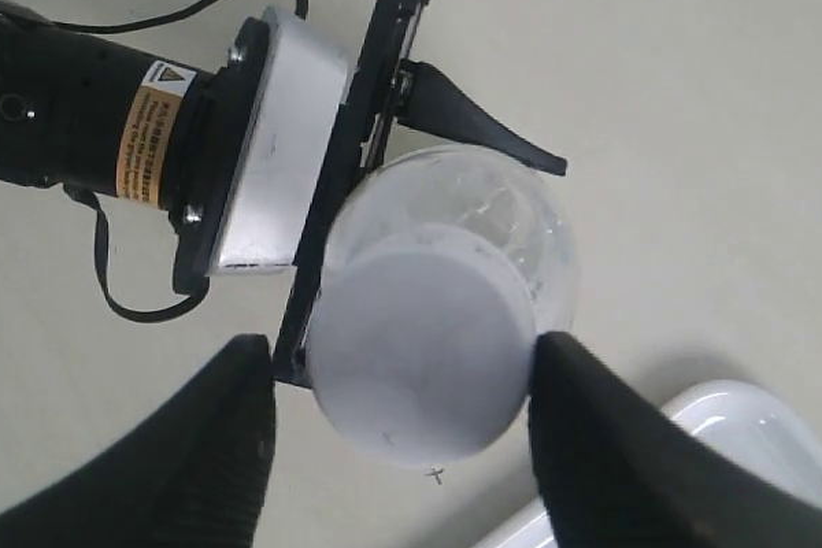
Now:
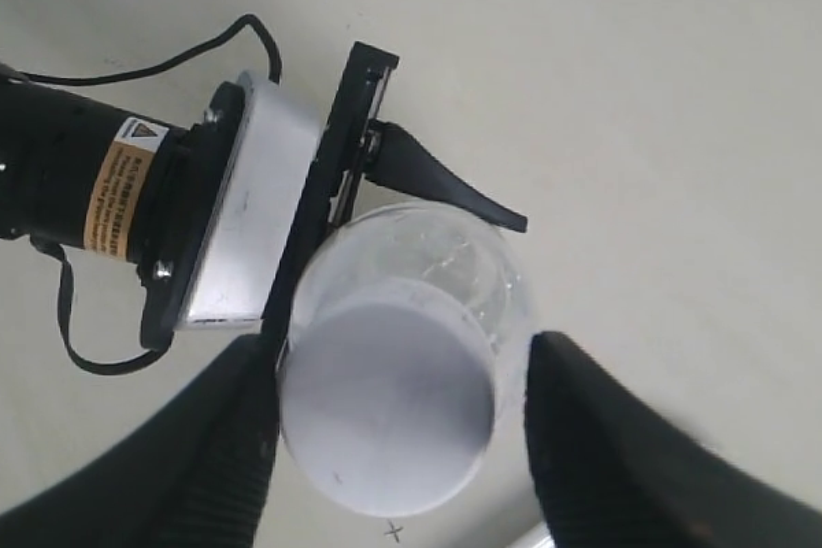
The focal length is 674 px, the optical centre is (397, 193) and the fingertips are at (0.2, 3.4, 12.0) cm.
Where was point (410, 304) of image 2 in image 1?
[444, 251]
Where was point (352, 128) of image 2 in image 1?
[383, 69]
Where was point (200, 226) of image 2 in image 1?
[228, 171]
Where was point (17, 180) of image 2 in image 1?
[46, 127]
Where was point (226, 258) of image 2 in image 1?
[256, 203]
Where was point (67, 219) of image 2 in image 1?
[99, 167]
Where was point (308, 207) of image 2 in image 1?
[338, 152]
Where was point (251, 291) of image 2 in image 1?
[282, 236]
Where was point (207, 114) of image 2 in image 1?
[231, 52]
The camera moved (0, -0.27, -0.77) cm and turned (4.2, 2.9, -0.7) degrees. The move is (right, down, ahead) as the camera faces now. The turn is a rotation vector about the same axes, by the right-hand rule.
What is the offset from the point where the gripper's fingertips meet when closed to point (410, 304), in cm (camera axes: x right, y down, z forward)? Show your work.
Same point in image 1: (444, 251)
Lens distortion: small
With the camera's turn undone = (444, 251) rotated by (-4.2, -2.9, 0.7) degrees = (409, 301)
Disparity in y = 301 - 304 = -3 px, too small to triangulate
Estimated depth: about 12.5 cm
Right of the camera = (x - centre x) * depth / focal length = (410 - 397) * 12.5 / 674 = 0.2 cm
Down from the camera = (y - centre y) * depth / focal length = (304 - 193) * 12.5 / 674 = 2.1 cm
From the fingertips = (right, down, depth) - fingertips = (0.2, 2.1, 12.5) - (0.2, 3.4, 12.0) = (0.0, -1.3, 0.5) cm
Between the fingers? maybe
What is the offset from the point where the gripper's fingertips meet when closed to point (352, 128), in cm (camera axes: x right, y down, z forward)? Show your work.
Same point in image 1: (383, 69)
Lens distortion: small, but there's too little parallax to triangulate reliably
Estimated depth: about 26.2 cm
Right of the camera = (x - centre x) * depth / focal length = (352 - 397) * 26.2 / 674 = -1.7 cm
Down from the camera = (y - centre y) * depth / focal length = (128 - 193) * 26.2 / 674 = -2.5 cm
From the fingertips = (right, down, depth) - fingertips = (-1.7, -2.5, 26.2) - (0.2, 3.4, 12.0) = (-1.9, -5.9, 14.2) cm
Between the fingers? no
